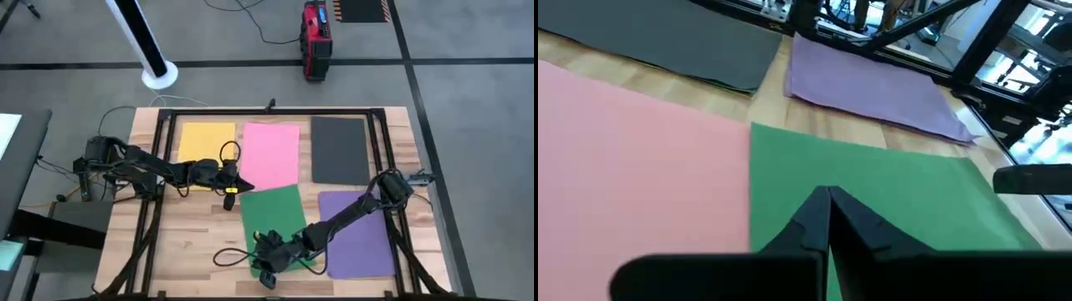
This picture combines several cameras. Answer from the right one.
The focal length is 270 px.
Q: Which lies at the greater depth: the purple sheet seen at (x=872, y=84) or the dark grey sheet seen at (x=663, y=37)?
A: The purple sheet.
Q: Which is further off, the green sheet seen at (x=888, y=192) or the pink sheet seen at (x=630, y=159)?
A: I'd go with the green sheet.
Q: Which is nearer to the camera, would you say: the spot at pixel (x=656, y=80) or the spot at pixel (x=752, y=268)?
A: The spot at pixel (x=752, y=268) is the nearer one.
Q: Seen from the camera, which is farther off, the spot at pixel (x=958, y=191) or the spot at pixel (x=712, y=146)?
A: It's the spot at pixel (x=958, y=191).
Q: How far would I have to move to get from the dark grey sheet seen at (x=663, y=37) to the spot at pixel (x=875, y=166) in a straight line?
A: approx 0.331 m
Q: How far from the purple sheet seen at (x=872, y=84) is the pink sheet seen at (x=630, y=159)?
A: About 0.378 m.
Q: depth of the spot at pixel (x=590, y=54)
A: The depth is 0.296 m.
